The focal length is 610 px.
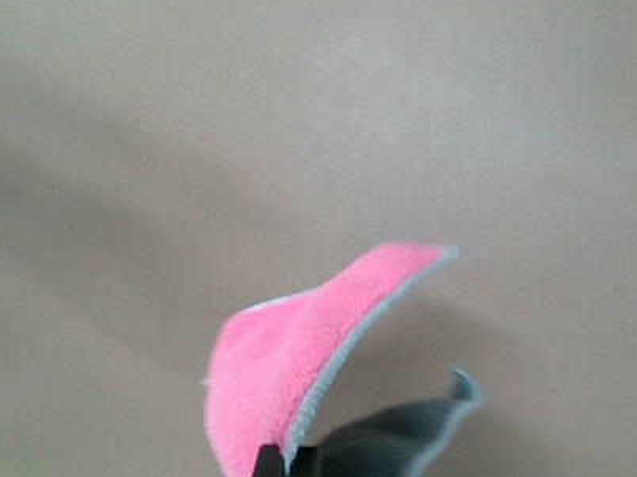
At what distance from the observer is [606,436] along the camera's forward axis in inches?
18.43

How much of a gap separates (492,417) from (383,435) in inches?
12.26

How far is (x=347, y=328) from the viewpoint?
196mm

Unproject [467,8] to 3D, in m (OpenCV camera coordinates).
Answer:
(0.122, -0.188, 0.501)

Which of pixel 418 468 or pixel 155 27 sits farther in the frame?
pixel 155 27

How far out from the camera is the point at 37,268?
60.3 centimetres

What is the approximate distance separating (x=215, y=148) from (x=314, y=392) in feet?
1.354

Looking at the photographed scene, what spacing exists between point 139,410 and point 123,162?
234 mm

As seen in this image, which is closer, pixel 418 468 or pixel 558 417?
pixel 418 468

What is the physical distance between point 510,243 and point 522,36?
0.545ft

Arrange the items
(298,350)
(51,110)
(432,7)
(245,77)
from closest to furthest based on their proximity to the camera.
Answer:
(298,350) → (432,7) → (245,77) → (51,110)

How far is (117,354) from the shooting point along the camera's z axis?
580mm

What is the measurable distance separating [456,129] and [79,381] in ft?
1.387

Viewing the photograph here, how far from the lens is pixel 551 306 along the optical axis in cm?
48.0

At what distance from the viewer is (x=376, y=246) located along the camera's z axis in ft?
1.696

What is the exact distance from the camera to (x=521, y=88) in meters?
0.490

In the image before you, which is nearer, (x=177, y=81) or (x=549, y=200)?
(x=549, y=200)

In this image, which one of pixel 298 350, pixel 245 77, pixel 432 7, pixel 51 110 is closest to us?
pixel 298 350

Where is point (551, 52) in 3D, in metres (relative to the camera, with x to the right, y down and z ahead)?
(0.185, -0.148, 0.484)

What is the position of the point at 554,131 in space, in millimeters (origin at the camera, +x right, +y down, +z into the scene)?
(188, -85, 482)

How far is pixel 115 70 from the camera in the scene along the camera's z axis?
584mm

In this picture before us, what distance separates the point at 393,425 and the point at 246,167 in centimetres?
35.9

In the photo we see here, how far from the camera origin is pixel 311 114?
534 mm
